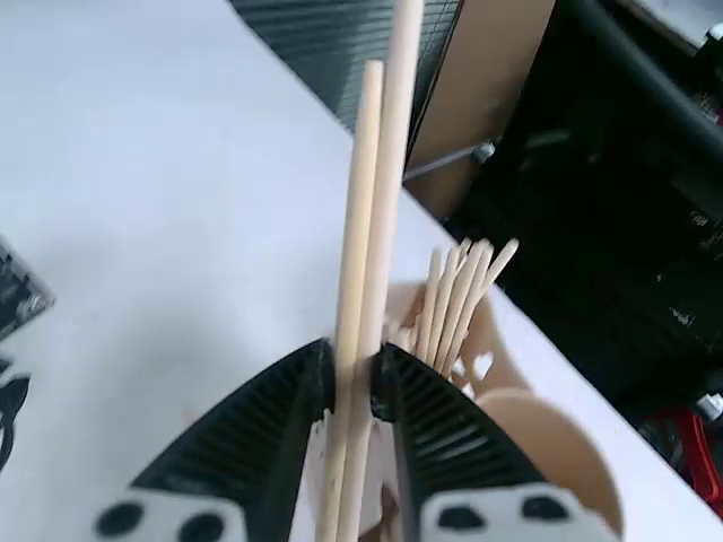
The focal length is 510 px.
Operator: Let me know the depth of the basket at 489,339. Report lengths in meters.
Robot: Roughly 0.291 metres.
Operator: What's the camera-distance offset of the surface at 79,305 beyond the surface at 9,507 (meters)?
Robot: by 0.080 metres
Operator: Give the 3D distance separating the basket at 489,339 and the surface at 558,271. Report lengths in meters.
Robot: 0.498 metres or so.
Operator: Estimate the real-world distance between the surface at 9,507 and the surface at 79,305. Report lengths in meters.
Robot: It's about 0.134 metres.
